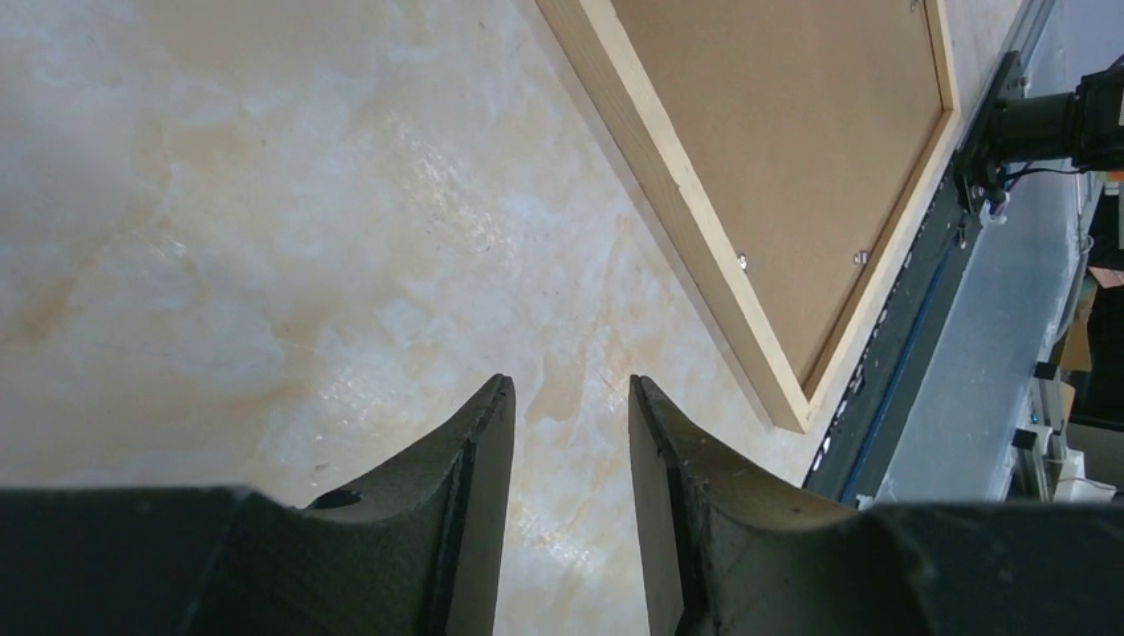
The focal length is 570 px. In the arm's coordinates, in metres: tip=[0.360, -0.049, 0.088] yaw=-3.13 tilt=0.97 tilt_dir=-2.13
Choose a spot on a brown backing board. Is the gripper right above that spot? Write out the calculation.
Brown backing board: at (610, 62)
Going straight down, the gripper lands at: (442, 354)
Error right in the image ≈ 0.069 m
Error up in the image ≈ 0.114 m
Image right, in the arm's axes = (cos(yaw), sin(yaw)) = (cos(-3.13), sin(-3.13)) = (-1.000, -0.012)
Image up, in the arm's axes = (-sin(yaw), cos(yaw)) = (0.012, -1.000)
Move = error right × image right + error up × image up = 0.069 × (-1.000, -0.012) + 0.114 × (0.012, -1.000) = (-0.068, -0.115) m
Goal = tip + move = (0.360, -0.049) + (-0.068, -0.115) = (0.292, -0.164) m
Distance to move = √((-0.068)² + (-0.115)²) = 0.134 m
Lined up (within 0.02 m)? 0.134 ≥ 0.02, so no
